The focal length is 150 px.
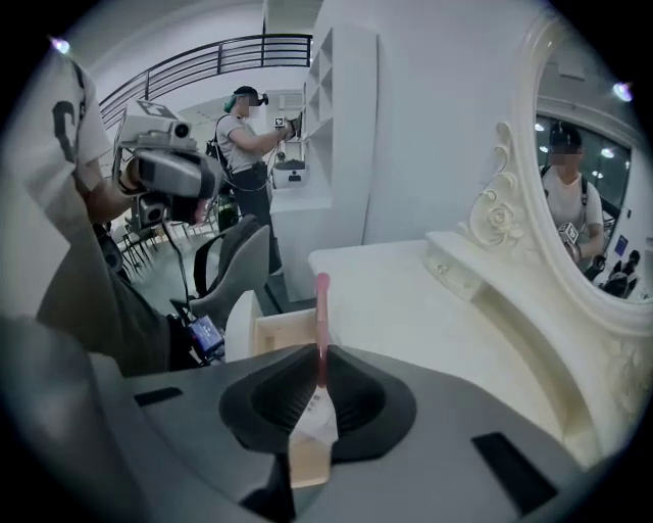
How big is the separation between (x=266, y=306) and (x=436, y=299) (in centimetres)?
113.1

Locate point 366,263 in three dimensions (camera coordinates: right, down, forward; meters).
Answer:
(0.118, -0.017, 0.405)

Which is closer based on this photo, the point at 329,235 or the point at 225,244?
the point at 225,244

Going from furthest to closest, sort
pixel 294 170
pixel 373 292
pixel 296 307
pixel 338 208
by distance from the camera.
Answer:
pixel 294 170 → pixel 296 307 → pixel 338 208 → pixel 373 292

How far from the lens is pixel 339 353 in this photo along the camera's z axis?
0.307 ft

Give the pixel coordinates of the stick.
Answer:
(321, 311)

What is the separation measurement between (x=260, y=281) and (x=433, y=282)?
2.005 ft

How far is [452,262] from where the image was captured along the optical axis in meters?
0.291

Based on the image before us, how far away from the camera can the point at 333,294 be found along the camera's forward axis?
0.310m

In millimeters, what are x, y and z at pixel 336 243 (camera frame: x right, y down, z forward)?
(89, -174, 1036)

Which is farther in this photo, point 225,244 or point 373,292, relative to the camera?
point 225,244

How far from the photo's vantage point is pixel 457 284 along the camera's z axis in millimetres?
287

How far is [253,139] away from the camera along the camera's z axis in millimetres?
789

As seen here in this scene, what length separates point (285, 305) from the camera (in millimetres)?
1220

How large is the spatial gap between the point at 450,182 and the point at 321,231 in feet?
2.354

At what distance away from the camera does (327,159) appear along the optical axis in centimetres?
123.3

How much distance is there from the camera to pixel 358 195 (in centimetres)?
87.7

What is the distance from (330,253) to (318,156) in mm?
1246
